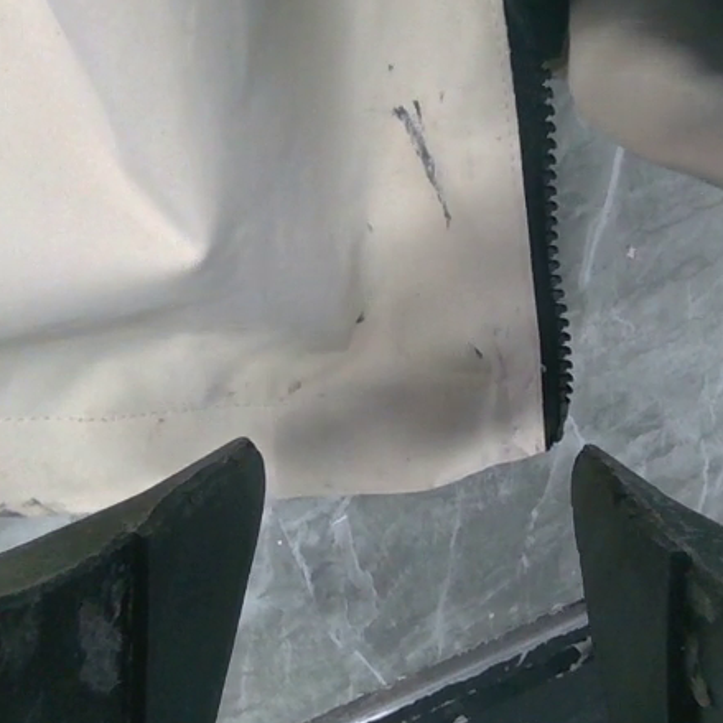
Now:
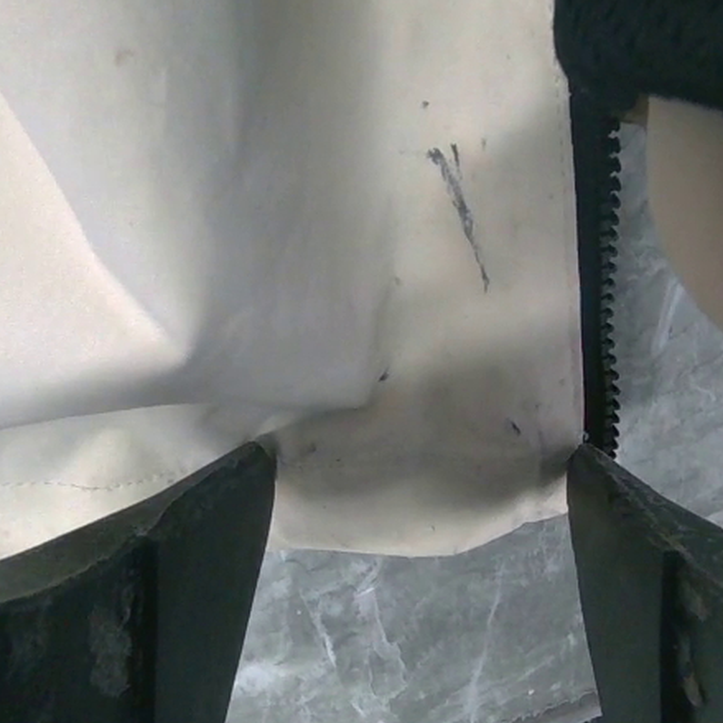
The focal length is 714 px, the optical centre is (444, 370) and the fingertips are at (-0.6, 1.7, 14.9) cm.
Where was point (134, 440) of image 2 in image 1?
[130, 374]
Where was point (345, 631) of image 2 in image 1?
[321, 561]
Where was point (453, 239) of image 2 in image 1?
[418, 185]
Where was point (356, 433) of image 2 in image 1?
[338, 372]
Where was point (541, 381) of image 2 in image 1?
[499, 308]
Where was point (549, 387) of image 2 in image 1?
[506, 314]
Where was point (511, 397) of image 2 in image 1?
[474, 323]
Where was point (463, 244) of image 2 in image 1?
[427, 188]
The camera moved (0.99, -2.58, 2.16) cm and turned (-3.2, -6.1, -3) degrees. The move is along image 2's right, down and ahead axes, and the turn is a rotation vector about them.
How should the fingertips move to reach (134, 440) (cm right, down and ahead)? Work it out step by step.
Match in image 1: (130, 374)
Lens distortion: small
Corrected for the turn = (130, 374) rotated by (3.2, 6.1, 3) degrees = (218, 321)
Shift in y = 321 - 440 = -119 px
Pixels from centre = 321 - 370 = -49 px
Depth = (focal length · move down - pixels from centre · move ahead) / shift = (714 · (-2.58) - (-49) · 2.16) / (-119) = (-1842.12 - (-105.84)) / (-119) = -1736.28 / (-119) = 14.6 cm
Right of the camera = (x - centre x) · depth / focal length = (134 - 444) · 14.6 / 714 = -6.3 cm
Down from the camera = (y - centre y) · depth / focal length = (440 - 370) · 14.6 / 714 = 1.4 cm
Offset = (right, down, depth) - fingertips = (-6.3, 1.4, 14.6) - (-0.6, 1.7, 14.9) = (-5.7, -0.3, -0.3) cm
Is that point where the fingertips would close? no
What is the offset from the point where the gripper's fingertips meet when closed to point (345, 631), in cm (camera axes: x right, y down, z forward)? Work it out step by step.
Match in image 1: (321, 561)
Lens distortion: small
Corrected for the turn = (321, 561) rotated by (3.2, 6.1, 3) degrees = (391, 512)
Shift in y = 512 - 631 = -119 px
Pixels from centre = 512 - 370 = 142 px
Depth = (focal length · move down - pixels from centre · move ahead) / shift = (714 · (-2.58) - 142 · 2.16) / (-119) = (-1842.12 - 306.72) / (-119) = -2148.84 / (-119) = 18.1 cm
Right of the camera = (x - centre x) · depth / focal length = (345 - 444) · 18.1 / 714 = -2.5 cm
Down from the camera = (y - centre y) · depth / focal length = (631 - 370) · 18.1 / 714 = 6.6 cm
Offset = (right, down, depth) - fingertips = (-2.5, 6.6, 18.1) - (-0.6, 1.7, 14.9) = (-1.9, 4.9, 3.2) cm
Is that point where the fingertips would close? no
